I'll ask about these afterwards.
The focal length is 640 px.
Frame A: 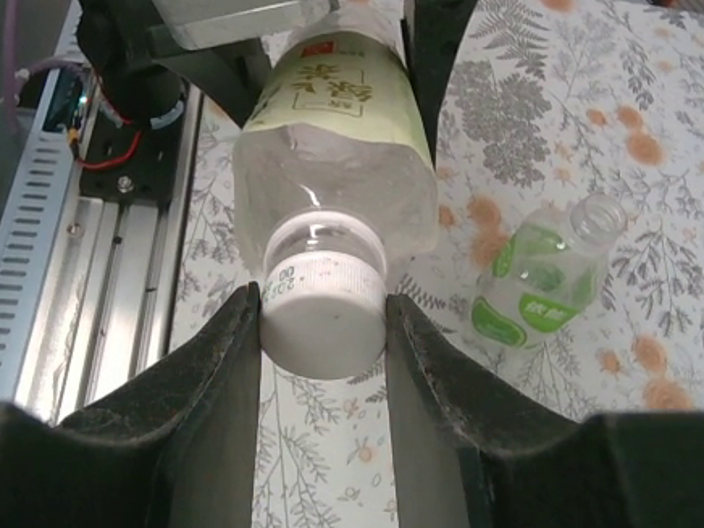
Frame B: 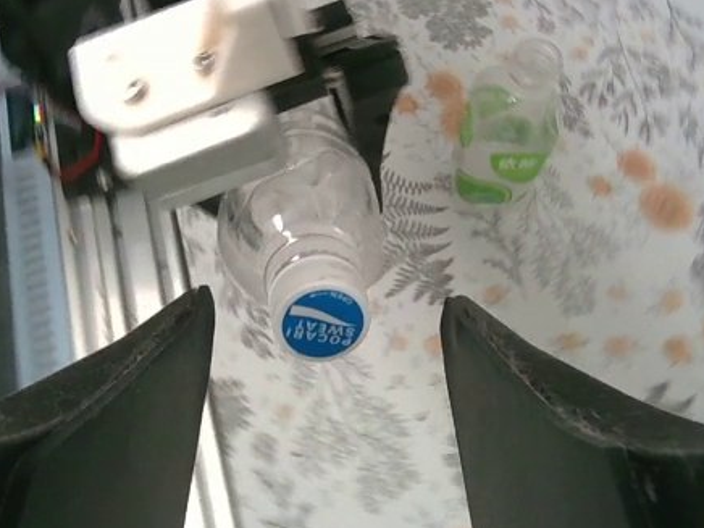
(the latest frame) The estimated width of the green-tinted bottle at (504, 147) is 0.062 m.
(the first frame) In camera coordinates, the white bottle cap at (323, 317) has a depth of 0.139 m.
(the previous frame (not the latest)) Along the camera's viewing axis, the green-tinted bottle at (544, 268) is 0.394 m out.
